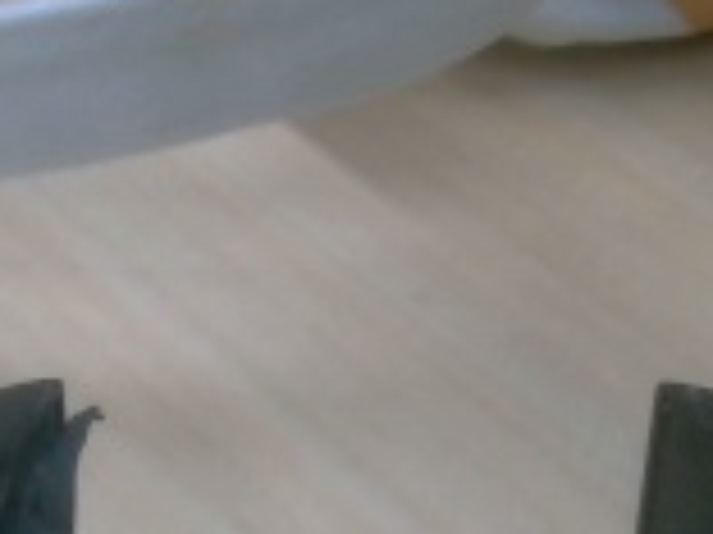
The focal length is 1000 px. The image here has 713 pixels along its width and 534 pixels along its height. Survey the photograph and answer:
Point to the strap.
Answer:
(52, 75)

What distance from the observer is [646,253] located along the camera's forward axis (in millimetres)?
172

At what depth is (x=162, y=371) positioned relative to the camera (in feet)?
0.492

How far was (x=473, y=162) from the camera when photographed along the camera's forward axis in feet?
0.593

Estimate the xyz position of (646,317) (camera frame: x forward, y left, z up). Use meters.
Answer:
(0.165, -0.046, -0.009)

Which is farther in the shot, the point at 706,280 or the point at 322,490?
the point at 706,280

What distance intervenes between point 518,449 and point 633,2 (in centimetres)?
8.2

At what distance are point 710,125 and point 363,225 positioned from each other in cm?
6.9

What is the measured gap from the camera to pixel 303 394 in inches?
5.91

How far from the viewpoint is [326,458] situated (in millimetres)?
144

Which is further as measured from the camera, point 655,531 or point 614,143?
point 614,143

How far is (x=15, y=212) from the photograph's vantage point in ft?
0.540

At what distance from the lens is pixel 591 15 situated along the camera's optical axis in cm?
18.1

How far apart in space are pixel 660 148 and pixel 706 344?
0.135 feet

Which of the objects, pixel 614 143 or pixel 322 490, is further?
pixel 614 143

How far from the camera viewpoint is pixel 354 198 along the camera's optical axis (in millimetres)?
173

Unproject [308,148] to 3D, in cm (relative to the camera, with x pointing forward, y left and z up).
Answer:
(17.9, 0.9, 2.1)
